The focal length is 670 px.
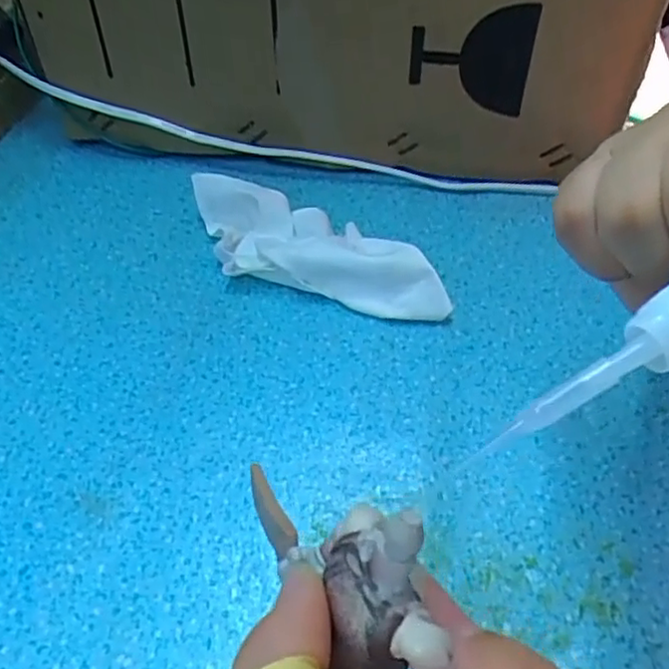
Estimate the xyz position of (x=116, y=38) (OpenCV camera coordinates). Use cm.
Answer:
(-11.5, -15.7, 35.4)

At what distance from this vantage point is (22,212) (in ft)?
1.21

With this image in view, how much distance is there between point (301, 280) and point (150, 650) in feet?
0.54

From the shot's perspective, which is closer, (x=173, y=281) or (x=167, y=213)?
(x=173, y=281)

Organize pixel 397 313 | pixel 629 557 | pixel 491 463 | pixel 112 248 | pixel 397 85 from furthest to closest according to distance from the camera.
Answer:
pixel 397 85
pixel 112 248
pixel 397 313
pixel 491 463
pixel 629 557

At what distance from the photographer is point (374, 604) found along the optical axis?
11.2cm

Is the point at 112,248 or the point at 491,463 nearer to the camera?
the point at 491,463

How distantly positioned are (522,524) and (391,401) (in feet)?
0.23

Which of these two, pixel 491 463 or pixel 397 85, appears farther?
pixel 397 85

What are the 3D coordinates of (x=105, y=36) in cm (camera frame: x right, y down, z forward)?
(-12.2, -15.9, 35.6)

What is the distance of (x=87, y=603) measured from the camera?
8.66 inches

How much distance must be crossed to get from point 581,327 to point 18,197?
310 mm

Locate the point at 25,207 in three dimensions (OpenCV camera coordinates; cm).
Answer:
(-17.2, -7.0, 37.1)

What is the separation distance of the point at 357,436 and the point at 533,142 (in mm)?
196

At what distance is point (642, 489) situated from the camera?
0.25 metres

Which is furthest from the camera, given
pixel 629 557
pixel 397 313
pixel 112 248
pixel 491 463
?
pixel 112 248

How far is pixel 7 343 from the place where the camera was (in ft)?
0.98

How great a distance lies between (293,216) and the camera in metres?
0.33

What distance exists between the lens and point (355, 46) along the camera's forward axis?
479 mm

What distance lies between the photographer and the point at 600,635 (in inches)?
8.25

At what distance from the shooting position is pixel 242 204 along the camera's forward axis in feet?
1.09

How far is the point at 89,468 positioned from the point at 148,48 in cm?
22.8
